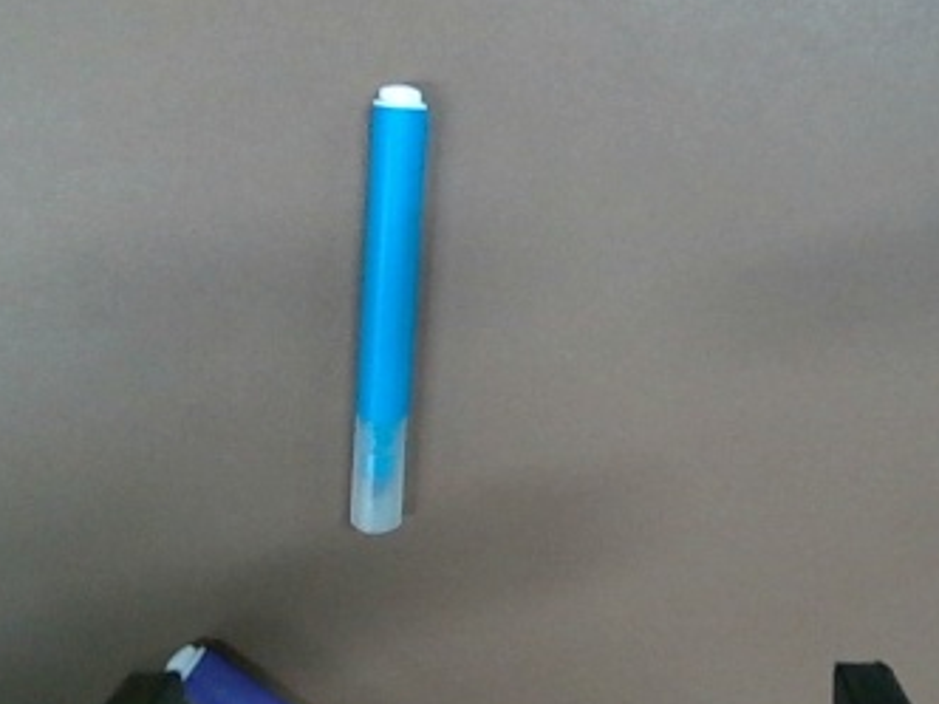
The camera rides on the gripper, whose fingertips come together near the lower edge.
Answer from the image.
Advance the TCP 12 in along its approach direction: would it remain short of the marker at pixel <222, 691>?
no
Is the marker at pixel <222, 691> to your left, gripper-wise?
yes
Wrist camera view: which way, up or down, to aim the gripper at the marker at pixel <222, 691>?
down
